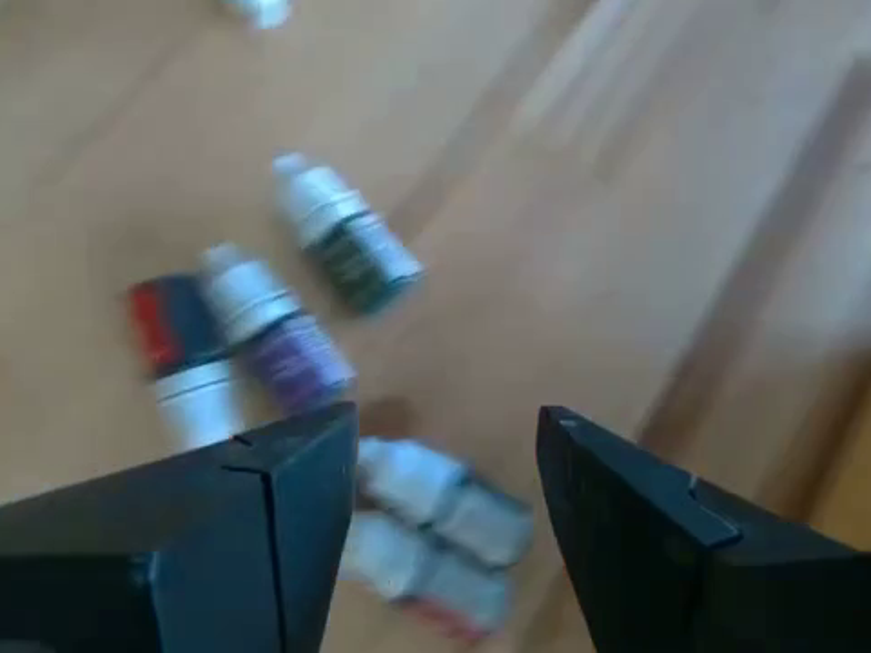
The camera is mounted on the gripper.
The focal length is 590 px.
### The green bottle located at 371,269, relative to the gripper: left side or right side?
Left.

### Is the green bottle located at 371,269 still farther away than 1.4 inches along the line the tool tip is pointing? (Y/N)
Y.

